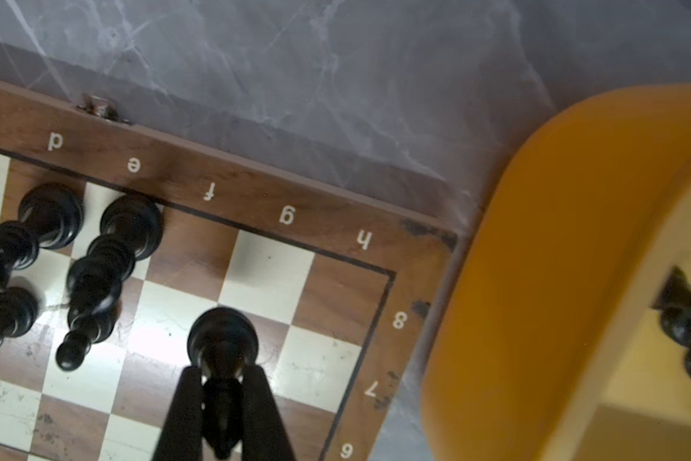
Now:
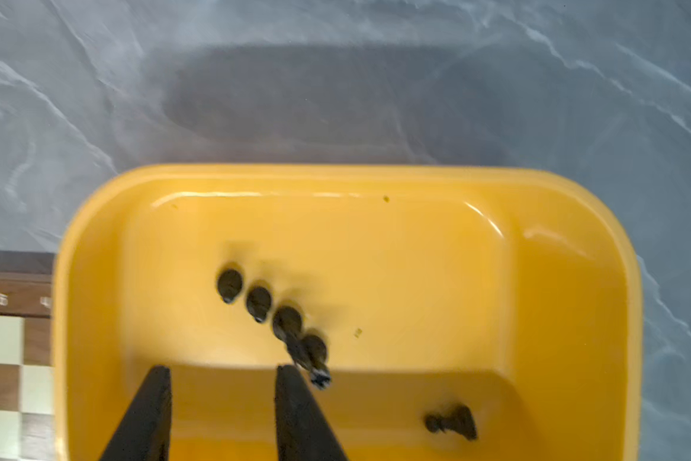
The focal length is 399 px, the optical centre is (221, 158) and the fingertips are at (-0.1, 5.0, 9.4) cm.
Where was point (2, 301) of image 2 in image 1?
[287, 218]
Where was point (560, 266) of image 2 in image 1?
out of view
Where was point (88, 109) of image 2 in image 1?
out of view
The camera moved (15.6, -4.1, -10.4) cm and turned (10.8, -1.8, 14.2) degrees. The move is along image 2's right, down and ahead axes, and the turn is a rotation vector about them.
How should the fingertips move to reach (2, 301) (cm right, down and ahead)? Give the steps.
In image 1: (287, 218)
Lens distortion: small
Corrected for the turn = (287, 218) rotated by (-10.8, 1.8, -14.2) degrees = (326, 277)
Disparity in x = 326 - 2 = 324 px
Pixels from centre = 326 - 221 = 105 px
Depth = (focal length * move right - pixels from centre * move ahead) / disparity = (399 * 15.6 - 105 * (-10.4)) / 324 = (6224.4 - (-1092)) / 324 = 7316.4 / 324 = 22.6 cm
Right of the camera: about -12.4 cm
Down from the camera: about 7.6 cm
Offset = (right, down, depth) - fingertips = (-12.4, 7.6, 22.6) - (-0.1, 5.0, 9.4) = (-12.3, 2.6, 13.2) cm
Between the fingers? no
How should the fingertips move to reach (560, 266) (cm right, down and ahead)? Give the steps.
In image 1: out of view, so can't triangulate
Depth: about 19.2 cm
Right of the camera: about 16.4 cm
Down from the camera: about 4.9 cm
Offset = (right, down, depth) - fingertips = (16.4, 4.9, 19.2) - (-0.1, 5.0, 9.4) = (16.5, -0.1, 9.8) cm
Between the fingers? no
